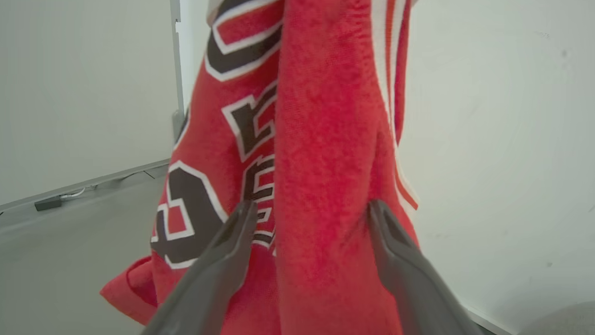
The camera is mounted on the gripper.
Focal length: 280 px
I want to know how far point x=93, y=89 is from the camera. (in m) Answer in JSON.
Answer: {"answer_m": 0.749}
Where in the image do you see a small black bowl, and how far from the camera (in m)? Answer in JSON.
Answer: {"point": null, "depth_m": null}
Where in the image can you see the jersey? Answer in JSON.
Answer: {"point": [322, 116]}
